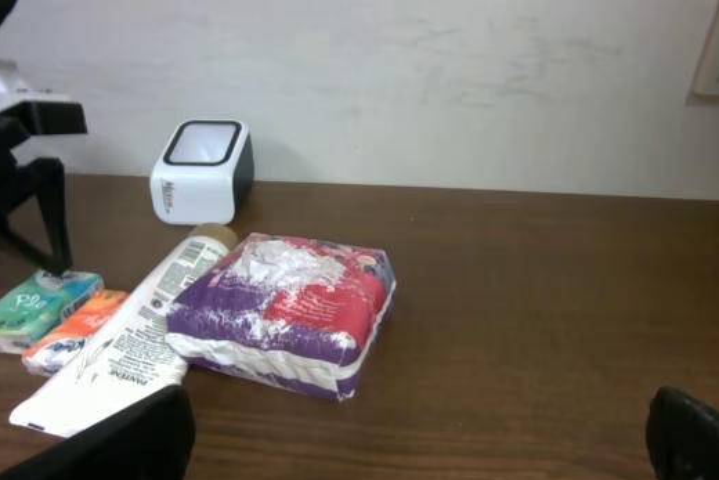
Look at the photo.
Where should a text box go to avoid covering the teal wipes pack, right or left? right
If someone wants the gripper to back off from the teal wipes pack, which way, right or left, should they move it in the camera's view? right
